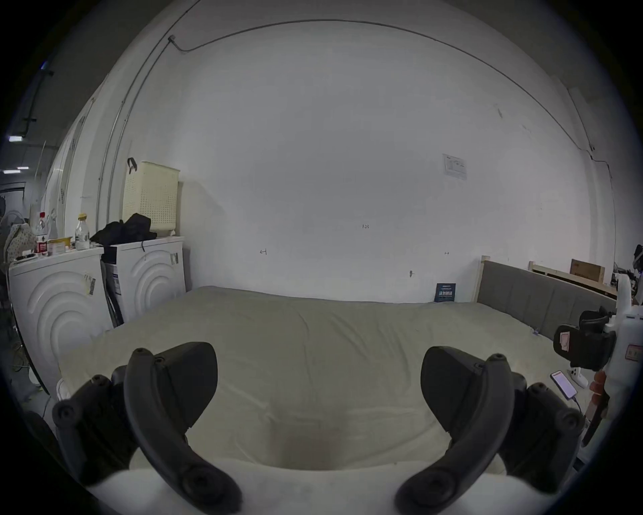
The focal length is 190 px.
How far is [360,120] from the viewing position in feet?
3.456

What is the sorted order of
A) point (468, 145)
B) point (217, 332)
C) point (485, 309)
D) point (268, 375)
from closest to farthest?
point (268, 375) < point (217, 332) < point (485, 309) < point (468, 145)

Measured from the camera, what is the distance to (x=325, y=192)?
3.717 ft

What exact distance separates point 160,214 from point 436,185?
1.881 meters

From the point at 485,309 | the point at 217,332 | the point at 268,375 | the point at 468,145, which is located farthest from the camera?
the point at 468,145

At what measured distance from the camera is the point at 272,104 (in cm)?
105.4

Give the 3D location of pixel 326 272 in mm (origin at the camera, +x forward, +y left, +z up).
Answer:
(1194, -27, -91)

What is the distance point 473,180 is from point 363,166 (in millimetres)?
882

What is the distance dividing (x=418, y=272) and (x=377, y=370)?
2.806 feet

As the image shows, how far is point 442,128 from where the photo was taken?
1.020 metres

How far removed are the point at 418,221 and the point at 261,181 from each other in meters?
1.061

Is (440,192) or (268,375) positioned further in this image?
(440,192)

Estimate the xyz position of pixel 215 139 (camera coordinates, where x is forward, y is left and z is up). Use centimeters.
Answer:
(110.2, 80.2, 88.8)

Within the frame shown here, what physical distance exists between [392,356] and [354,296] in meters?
0.634

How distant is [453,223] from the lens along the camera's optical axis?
3.658ft

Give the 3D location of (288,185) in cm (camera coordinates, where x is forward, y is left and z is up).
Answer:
(113.5, 21.0, 46.1)

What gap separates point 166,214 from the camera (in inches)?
39.90

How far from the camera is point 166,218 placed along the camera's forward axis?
39.94 inches

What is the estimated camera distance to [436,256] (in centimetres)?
115.2

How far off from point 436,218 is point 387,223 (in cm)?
36.3

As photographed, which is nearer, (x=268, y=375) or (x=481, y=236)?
(x=268, y=375)

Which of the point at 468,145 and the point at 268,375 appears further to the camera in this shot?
the point at 468,145

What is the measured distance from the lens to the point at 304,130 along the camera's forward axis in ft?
3.544
